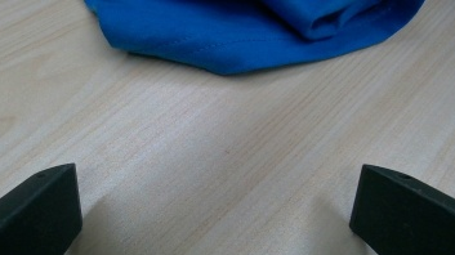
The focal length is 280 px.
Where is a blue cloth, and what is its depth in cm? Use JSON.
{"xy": [230, 36], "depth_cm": 12.2}
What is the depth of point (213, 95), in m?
0.12
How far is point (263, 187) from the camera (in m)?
0.10
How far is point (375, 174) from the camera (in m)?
0.08
